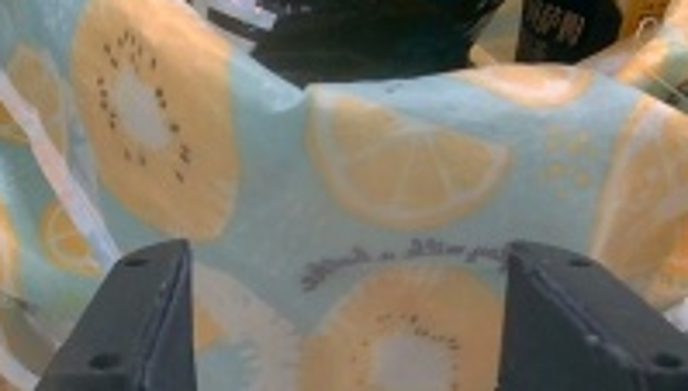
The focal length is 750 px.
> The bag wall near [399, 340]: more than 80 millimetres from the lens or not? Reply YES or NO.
YES
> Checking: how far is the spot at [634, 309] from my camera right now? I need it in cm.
I'd estimate 8 centimetres.
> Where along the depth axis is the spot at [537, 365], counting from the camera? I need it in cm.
Somewhere near 9 centimetres.
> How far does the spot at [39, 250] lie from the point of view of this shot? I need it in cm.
Maybe 18 centimetres.
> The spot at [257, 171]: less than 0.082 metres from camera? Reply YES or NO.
NO
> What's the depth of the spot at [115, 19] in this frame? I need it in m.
I'd estimate 0.14 metres.
